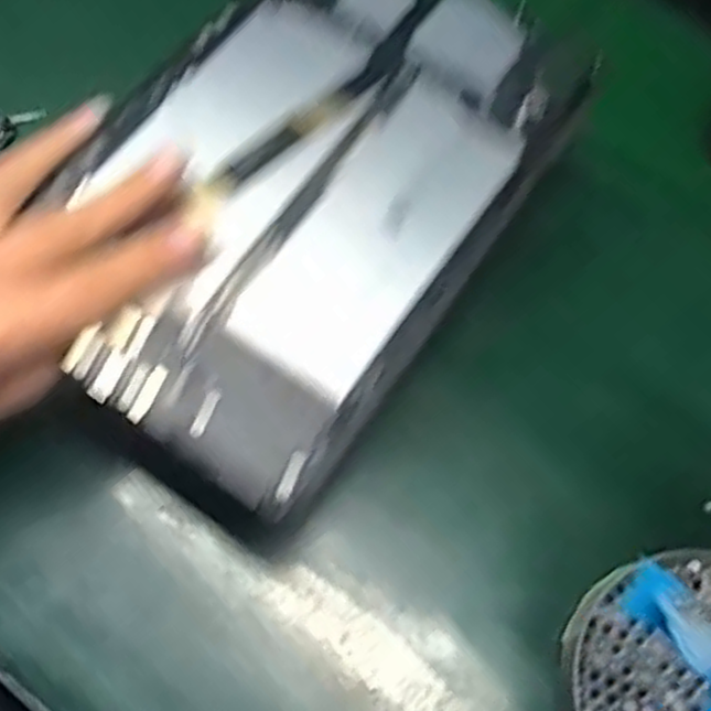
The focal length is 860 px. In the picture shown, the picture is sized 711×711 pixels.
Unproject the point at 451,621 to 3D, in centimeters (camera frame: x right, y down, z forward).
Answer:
(4.2, 11.8, 39.2)

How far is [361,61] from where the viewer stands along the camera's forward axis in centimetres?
36.9

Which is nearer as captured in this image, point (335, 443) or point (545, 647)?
point (335, 443)

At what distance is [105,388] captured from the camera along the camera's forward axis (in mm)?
293

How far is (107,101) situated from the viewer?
349mm

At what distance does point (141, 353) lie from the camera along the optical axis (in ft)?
0.984

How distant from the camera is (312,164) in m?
0.341

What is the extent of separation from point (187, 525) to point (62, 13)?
16.03 inches

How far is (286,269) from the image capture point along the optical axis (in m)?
0.319

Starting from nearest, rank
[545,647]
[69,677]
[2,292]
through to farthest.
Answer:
[2,292] < [69,677] < [545,647]

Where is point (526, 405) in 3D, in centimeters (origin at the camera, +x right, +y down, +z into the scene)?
(8.3, 2.4, 43.4)

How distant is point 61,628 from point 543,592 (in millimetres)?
215

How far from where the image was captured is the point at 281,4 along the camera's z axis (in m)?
0.376

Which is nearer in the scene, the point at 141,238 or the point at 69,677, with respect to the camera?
the point at 141,238

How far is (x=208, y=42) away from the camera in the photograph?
1.189ft

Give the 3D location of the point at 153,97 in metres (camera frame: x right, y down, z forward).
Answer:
(-0.084, -0.106, 0.349)

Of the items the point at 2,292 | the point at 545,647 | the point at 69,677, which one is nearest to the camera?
the point at 2,292

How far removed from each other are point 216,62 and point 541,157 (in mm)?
140

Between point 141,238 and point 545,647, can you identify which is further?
point 545,647

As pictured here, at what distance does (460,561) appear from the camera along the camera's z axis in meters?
0.401

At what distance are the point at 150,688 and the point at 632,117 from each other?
0.391 m

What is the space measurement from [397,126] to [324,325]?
0.096 metres

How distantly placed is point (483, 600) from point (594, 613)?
49mm
